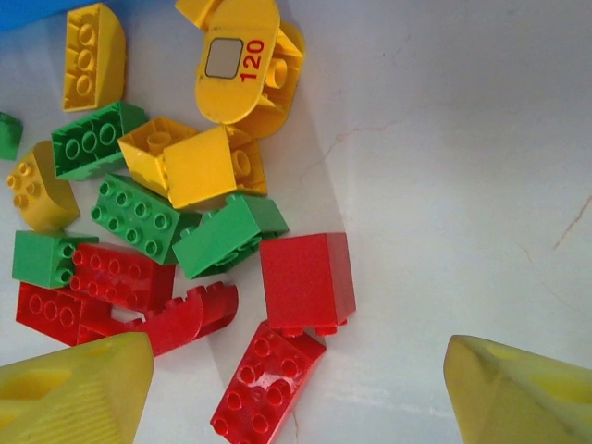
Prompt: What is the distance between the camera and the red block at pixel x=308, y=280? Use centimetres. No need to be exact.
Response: 15cm

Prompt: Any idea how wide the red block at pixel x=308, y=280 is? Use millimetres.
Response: 41mm

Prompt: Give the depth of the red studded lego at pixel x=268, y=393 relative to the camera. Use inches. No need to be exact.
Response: 7in

